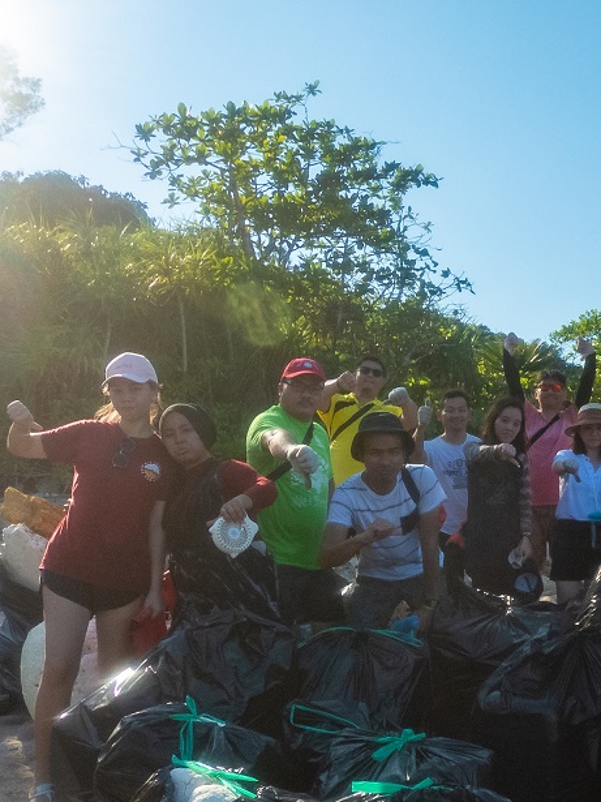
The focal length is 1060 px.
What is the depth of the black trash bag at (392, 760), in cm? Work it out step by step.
Edge pixels: (321, 766), (490, 753)
Physical size ≈ 37.1 cm
Size in pixels = √((490 - 321)² + (766 - 753)²) = 169 px
Depth = focal length × physical size / size in pixels = 1060 × 37.1 / 169 = 232.7 cm
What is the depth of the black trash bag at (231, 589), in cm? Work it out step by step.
Edge pixels: (168, 575), (273, 575)
Physical size ≈ 32.0 cm
Size in pixels = 273 - 168 = 105 px
Depth = focal length × physical size / size in pixels = 1060 × 32.0 / 105 = 323.0 cm
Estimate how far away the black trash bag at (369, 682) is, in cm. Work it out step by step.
Edge pixels: (295, 665), (426, 665)
Physical size ≈ 37.1 cm
Size in pixels = 426 - 295 = 131 px
Depth = focal length × physical size / size in pixels = 1060 × 37.1 / 131 = 300.2 cm
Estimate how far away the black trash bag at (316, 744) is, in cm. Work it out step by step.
Edge pixels: (284, 731), (375, 731)
Physical size ≈ 23.1 cm
Size in pixels = 375 - 284 = 91 px
Depth = focal length × physical size / size in pixels = 1060 × 23.1 / 91 = 269.1 cm
